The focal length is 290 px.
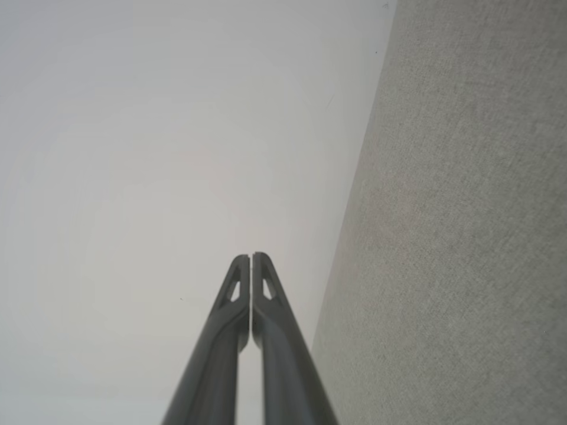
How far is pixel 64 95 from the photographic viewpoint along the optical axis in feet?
1.53

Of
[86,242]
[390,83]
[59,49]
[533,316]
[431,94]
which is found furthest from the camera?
[86,242]

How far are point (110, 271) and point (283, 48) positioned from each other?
2.037 ft

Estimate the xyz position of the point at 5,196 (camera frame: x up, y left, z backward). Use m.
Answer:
(0.034, 0.587, -0.533)

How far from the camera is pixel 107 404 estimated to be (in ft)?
2.88

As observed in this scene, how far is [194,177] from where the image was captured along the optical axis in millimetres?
590

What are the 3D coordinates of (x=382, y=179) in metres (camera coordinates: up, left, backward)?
(0.035, -0.104, -0.324)

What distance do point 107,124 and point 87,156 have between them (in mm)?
81

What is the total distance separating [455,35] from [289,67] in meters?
0.35

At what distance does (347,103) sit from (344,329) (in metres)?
0.40

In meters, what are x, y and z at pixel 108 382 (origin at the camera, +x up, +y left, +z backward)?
(-0.546, 0.555, -0.852)

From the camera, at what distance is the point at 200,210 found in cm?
62.7

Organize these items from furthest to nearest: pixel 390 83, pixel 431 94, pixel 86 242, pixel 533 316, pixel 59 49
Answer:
pixel 86 242
pixel 59 49
pixel 390 83
pixel 431 94
pixel 533 316

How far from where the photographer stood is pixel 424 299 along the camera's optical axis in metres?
0.24

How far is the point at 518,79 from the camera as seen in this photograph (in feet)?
0.55

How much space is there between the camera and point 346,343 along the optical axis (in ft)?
1.32

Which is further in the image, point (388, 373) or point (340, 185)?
point (340, 185)

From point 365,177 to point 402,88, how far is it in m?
0.11

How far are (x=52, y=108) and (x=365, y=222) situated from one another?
0.57 meters

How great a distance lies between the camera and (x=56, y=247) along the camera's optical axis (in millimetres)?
604

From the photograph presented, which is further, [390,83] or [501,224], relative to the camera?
[390,83]

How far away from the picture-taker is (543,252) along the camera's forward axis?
15.1 cm
